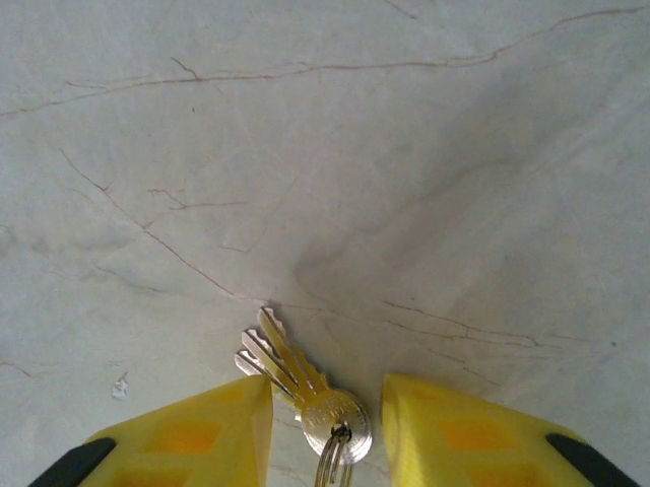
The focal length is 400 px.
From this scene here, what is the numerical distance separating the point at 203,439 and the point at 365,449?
0.043 meters

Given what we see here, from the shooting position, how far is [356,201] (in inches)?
3.28

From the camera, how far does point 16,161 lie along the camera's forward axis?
11.0cm

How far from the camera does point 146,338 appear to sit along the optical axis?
0.365 feet

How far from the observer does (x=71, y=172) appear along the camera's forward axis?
105mm

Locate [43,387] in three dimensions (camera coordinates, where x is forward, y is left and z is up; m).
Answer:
(0.131, 0.092, -0.047)

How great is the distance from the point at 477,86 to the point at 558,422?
70 mm

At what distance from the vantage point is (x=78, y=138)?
10.1 centimetres

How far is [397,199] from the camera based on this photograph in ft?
0.265

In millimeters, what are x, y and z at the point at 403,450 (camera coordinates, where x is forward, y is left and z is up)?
(72, -15, -37)

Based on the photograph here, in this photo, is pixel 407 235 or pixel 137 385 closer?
pixel 407 235

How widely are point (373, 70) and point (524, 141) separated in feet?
0.101

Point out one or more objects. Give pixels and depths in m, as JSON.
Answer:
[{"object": "key", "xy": [279, 355], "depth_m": 0.099}]

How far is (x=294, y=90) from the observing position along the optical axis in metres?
0.082

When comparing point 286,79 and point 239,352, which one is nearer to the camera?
point 286,79

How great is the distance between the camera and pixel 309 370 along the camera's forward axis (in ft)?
0.316

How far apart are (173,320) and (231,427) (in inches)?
1.85
